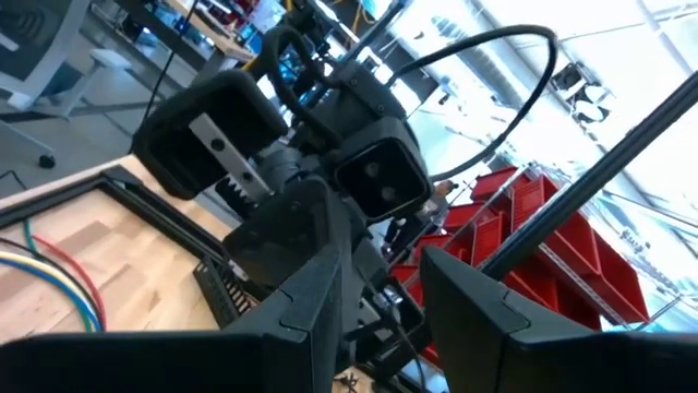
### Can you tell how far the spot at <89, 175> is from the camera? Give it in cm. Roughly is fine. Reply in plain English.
The estimated depth of the spot at <89, 175> from the camera is 65 centimetres.

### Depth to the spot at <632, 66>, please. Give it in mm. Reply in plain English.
Along the camera's viewing axis, the spot at <632, 66> is 2912 millimetres out.

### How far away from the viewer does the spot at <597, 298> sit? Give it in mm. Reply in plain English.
The depth of the spot at <597, 298> is 2089 millimetres.

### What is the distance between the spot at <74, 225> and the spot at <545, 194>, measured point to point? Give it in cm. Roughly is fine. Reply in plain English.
The Euclidean distance from the spot at <74, 225> to the spot at <545, 194> measures 222 centimetres.

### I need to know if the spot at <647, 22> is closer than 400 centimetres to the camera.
yes

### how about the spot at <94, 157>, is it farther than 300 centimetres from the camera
no

